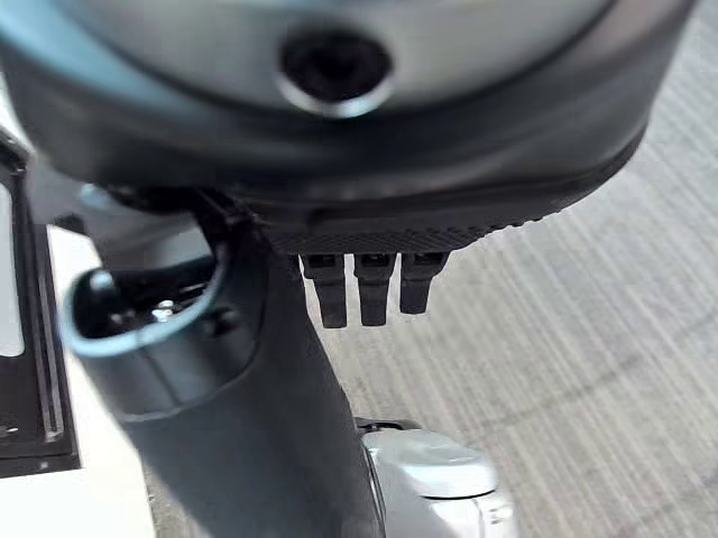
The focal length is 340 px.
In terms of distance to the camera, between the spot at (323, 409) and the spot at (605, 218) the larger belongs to the spot at (605, 218).
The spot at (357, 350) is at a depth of 24.7 inches.
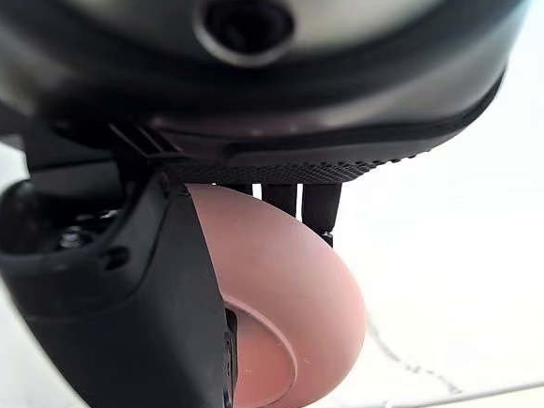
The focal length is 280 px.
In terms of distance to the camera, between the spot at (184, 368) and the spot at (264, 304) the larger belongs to the spot at (264, 304).
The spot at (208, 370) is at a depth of 2.7 inches.
